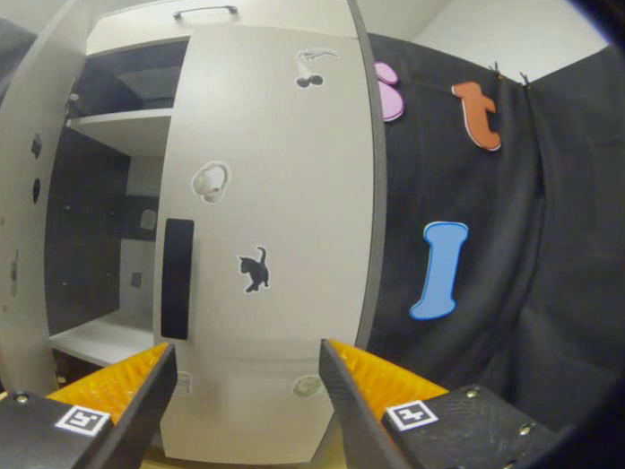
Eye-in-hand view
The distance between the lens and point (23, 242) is 0.247 metres.
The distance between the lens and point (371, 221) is 0.330 metres.
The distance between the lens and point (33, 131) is 0.225 metres.
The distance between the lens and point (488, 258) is 0.772 metres.
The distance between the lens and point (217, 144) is 0.293 metres.
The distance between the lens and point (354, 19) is 0.373 metres.
